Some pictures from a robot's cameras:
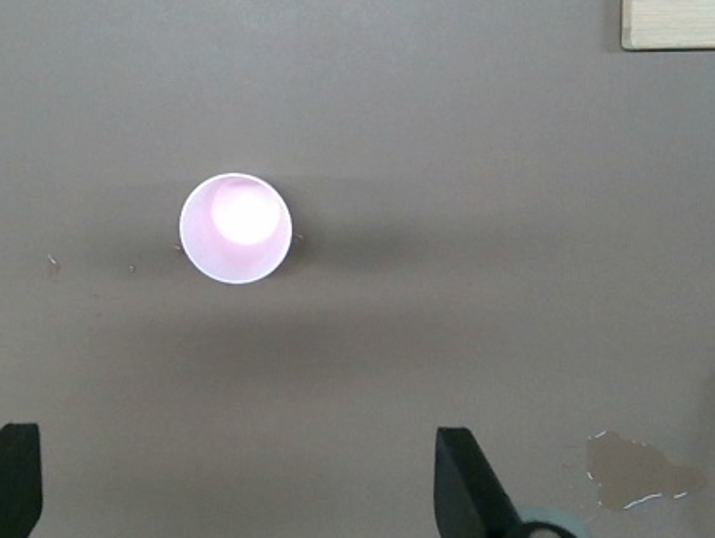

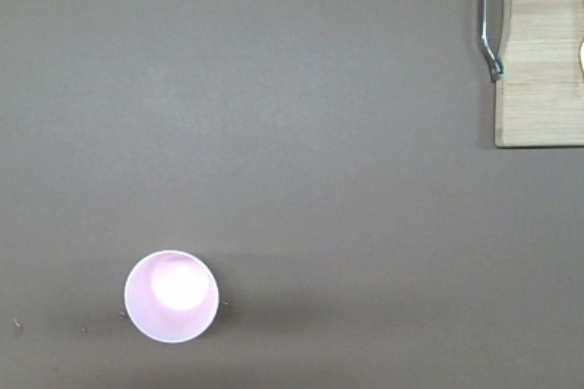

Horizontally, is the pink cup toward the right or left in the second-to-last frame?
left
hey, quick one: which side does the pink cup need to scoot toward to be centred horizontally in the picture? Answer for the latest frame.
right
